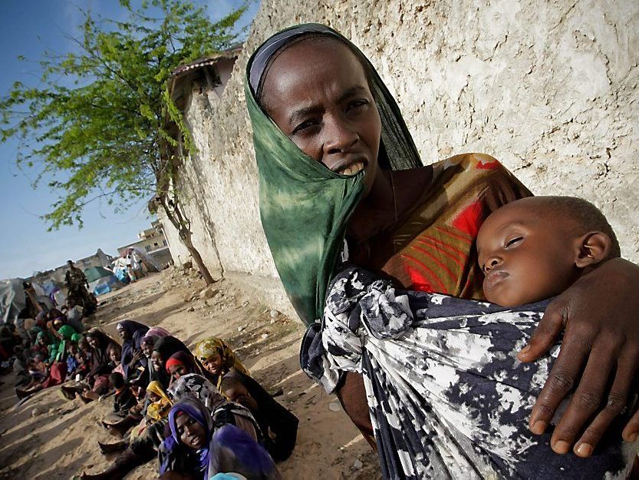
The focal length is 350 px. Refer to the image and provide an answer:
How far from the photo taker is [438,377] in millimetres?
806

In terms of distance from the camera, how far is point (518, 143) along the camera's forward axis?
2207 mm

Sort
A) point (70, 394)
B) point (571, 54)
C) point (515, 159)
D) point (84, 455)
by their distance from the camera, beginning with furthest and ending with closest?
point (70, 394) → point (84, 455) → point (515, 159) → point (571, 54)

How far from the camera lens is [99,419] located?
5726 millimetres

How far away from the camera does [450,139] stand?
2607 millimetres

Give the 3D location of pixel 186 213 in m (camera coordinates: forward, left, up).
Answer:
(12.26, 4.78, 0.96)

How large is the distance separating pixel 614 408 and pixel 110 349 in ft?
25.7

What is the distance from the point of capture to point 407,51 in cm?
264

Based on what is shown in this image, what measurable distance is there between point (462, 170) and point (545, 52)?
1.39m

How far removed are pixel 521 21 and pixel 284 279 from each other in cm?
191

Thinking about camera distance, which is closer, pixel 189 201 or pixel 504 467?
pixel 504 467

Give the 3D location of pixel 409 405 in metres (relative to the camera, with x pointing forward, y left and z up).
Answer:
(0.88, -0.22, -0.40)

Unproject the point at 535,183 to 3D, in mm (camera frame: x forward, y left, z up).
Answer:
(2204, -1288, 337)

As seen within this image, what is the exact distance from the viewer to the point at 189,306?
1047cm

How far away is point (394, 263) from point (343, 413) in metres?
3.29

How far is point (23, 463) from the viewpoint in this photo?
17.0 feet

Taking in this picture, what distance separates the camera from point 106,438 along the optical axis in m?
5.10

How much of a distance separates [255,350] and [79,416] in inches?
139

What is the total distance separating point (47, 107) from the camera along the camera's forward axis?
344 inches

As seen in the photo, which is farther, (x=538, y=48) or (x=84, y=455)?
(x=84, y=455)

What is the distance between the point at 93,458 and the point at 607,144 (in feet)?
20.8

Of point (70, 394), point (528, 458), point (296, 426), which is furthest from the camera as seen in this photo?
point (70, 394)

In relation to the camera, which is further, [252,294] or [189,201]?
[189,201]
